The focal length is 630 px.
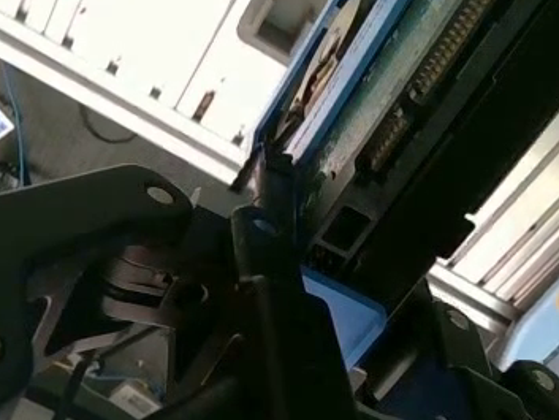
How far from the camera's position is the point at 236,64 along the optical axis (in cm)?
53.0

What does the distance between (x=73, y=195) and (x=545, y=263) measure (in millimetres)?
588

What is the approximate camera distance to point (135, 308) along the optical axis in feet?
0.35

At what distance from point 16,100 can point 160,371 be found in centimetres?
82.1

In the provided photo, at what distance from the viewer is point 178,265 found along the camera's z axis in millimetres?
108

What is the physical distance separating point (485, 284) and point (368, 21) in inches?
20.27

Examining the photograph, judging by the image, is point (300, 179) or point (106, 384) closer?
point (300, 179)

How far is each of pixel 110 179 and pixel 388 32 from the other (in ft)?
0.23

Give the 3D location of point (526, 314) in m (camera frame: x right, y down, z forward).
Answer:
(0.238, 0.101, 0.596)

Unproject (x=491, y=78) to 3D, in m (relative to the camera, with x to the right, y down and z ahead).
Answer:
(0.037, -0.023, 0.111)

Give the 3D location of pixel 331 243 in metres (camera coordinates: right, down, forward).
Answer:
(0.010, 0.007, 0.125)

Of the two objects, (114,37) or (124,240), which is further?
(114,37)

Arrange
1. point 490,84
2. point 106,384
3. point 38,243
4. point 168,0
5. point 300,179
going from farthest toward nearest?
1. point 106,384
2. point 168,0
3. point 300,179
4. point 490,84
5. point 38,243

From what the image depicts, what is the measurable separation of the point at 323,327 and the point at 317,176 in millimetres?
55

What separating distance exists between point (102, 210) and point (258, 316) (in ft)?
0.10

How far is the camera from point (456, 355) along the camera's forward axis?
11.3 centimetres

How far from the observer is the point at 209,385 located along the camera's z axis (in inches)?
3.29

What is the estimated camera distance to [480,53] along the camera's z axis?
11.0 cm

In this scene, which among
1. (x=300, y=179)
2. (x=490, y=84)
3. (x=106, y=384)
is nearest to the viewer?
(x=490, y=84)

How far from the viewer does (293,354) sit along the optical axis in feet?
0.27

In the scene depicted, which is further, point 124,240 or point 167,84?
point 167,84

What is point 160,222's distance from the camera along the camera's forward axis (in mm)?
104

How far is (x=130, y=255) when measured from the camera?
0.332 ft
